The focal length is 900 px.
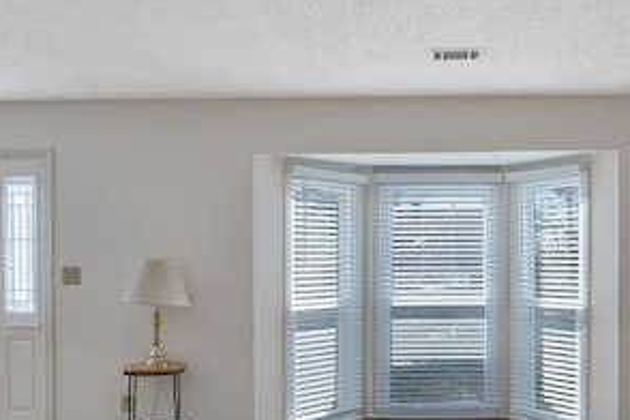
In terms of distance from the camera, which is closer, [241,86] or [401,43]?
[401,43]

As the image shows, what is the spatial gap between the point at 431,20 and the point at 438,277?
2882 mm

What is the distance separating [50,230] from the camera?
250 inches

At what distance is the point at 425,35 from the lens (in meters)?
4.49

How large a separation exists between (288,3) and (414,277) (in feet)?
10.4

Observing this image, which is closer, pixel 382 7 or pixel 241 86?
pixel 382 7

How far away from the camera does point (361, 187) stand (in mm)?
6820

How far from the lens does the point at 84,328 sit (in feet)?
20.6

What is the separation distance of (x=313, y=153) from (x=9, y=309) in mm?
2303

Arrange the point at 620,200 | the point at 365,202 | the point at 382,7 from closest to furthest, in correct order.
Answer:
the point at 382,7, the point at 620,200, the point at 365,202

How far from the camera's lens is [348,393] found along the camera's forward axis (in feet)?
21.8

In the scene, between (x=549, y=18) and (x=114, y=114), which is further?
(x=114, y=114)

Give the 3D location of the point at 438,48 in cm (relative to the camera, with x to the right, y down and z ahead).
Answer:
(64, -84, 471)

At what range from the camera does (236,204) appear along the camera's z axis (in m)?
6.19

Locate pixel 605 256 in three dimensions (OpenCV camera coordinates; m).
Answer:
(1.95, 0.30, 5.87)

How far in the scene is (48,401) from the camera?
6.27 m

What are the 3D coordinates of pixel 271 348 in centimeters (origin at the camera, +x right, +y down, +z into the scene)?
(-29, 94, 618)

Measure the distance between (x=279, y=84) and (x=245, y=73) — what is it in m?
0.33

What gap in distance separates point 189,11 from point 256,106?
1.99 metres

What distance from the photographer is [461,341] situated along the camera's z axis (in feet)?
21.9

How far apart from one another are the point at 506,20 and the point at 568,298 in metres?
2.58

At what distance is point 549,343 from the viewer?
20.6 ft

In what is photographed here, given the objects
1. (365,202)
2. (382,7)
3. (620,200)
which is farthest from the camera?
(365,202)
